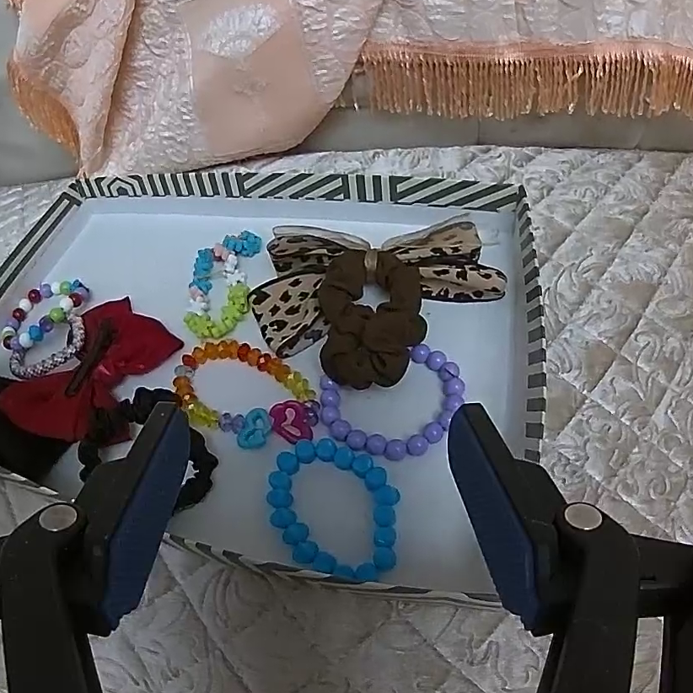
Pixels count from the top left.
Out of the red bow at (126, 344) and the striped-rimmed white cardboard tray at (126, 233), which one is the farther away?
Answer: The farther one is the striped-rimmed white cardboard tray.
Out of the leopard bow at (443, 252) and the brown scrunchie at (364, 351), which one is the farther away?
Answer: The farther one is the leopard bow.
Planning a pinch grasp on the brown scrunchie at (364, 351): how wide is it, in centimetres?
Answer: It's about 5 centimetres across.
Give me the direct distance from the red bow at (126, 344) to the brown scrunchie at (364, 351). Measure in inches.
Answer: It's about 5 inches.
